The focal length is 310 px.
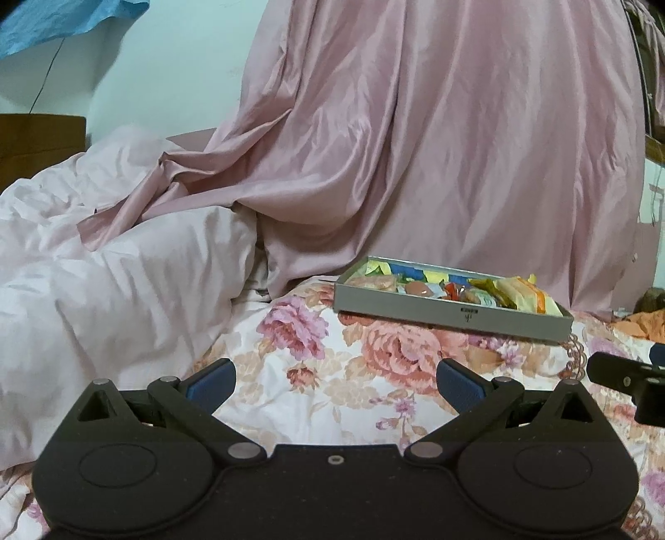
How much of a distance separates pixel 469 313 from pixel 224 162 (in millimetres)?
484

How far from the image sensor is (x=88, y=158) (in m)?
0.513

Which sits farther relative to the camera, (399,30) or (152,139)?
(152,139)

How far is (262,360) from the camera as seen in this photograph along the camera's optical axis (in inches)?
15.21

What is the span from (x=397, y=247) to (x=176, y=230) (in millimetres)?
489

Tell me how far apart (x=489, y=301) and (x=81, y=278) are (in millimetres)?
471

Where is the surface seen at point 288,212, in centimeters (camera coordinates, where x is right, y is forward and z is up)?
(-7.6, 47.9, 11.8)

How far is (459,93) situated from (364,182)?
368 millimetres

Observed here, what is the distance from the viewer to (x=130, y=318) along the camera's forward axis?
244 mm

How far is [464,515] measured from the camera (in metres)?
0.039

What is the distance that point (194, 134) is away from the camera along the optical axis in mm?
758

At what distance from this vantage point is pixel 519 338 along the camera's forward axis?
0.374 metres

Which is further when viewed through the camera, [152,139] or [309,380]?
[152,139]

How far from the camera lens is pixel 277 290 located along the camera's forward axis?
53.9cm

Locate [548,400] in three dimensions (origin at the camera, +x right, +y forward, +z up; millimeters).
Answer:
(62, 71, -33)

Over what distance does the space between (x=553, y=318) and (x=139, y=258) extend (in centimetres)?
50.0

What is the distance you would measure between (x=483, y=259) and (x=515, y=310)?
337 mm

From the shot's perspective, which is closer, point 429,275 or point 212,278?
point 212,278

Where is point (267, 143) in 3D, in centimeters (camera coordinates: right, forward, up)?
(-13.9, 56.9, 28.8)

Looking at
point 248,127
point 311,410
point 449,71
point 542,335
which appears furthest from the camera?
point 449,71

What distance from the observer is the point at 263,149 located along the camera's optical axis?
0.575 meters

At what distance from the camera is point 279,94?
0.504 m

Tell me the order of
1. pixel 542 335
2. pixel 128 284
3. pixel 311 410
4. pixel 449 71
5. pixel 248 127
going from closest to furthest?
1. pixel 128 284
2. pixel 311 410
3. pixel 542 335
4. pixel 248 127
5. pixel 449 71
